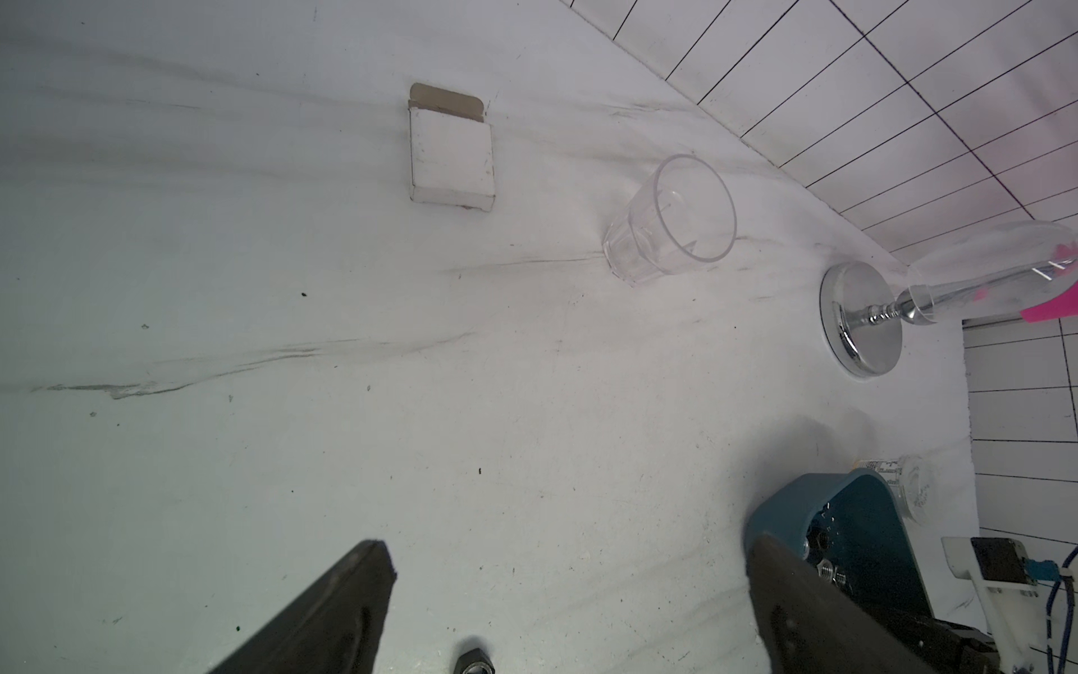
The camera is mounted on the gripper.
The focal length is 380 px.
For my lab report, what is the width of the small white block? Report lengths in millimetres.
approx. 61 mm
